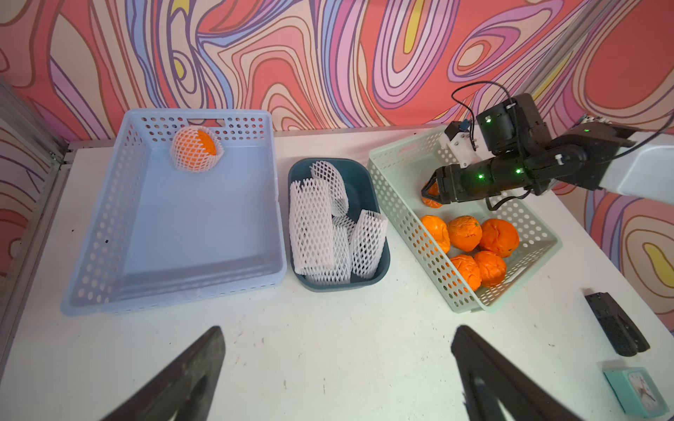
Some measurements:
Query: Measure the sideways offset of the pale blue basket at (183,239) from the jaws.
A: right 0.267m
B: left 0.267m
Result: B
Query: How far should I advance the hand so its fingertips are level with the pale blue basket at (183,239)?
A: 1.319m
B: 0.604m
C: 0.277m
Result: C
Query: What depth would a depth sensor at the camera report for the dark blue bin at (354,173)?
A: 0.257m
B: 0.500m
Result: B
Query: Are you pointing at the dark blue bin at (354,173) closely enough that the miss is under 0.05m?
A: No
B: Yes
Result: A
